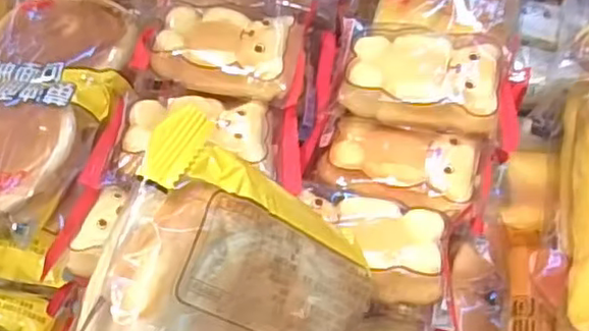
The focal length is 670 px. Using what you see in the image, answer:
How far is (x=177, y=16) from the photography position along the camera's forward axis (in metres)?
0.386

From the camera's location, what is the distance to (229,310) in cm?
20.5

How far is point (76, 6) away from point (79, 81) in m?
0.088

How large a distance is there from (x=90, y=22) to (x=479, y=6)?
0.247 meters

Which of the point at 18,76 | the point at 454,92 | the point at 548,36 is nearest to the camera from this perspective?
the point at 454,92

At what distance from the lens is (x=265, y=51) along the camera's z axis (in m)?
0.365

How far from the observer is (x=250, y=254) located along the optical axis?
21.0 centimetres

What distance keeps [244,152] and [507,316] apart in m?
0.176

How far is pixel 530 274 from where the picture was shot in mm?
397

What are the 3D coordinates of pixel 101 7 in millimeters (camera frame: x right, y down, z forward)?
(-133, -109, 456)

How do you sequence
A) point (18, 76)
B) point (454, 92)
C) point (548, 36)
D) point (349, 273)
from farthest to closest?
point (548, 36), point (18, 76), point (454, 92), point (349, 273)

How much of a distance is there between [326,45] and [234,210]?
0.236m

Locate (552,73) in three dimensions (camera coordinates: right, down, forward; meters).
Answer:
(0.160, -0.057, 0.446)

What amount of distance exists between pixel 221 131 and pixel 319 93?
0.086 m

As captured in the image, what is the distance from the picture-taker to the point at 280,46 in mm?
369

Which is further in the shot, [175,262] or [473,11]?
[473,11]

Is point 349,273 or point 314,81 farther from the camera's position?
point 314,81

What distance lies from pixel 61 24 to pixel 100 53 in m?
0.049

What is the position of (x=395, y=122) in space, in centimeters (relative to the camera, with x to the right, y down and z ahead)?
(5.3, -2.3, 37.0)

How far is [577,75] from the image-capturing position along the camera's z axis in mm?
439

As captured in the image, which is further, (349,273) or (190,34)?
(190,34)

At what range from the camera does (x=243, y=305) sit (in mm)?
207

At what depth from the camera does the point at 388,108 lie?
36.8 centimetres
